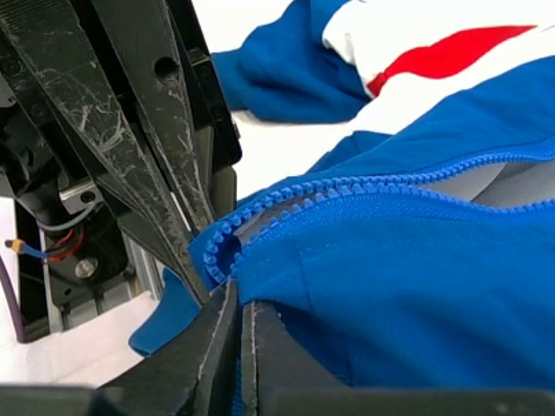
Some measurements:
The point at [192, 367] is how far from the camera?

The camera is 0.086 m from the point at [192, 367].

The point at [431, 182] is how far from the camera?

The camera is 0.194 m from the point at [431, 182].

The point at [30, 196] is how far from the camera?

The camera is 0.417 m from the point at [30, 196].

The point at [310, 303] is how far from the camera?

The camera is 0.124 m from the point at [310, 303].

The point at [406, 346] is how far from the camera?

The camera is 0.127 m from the point at [406, 346].

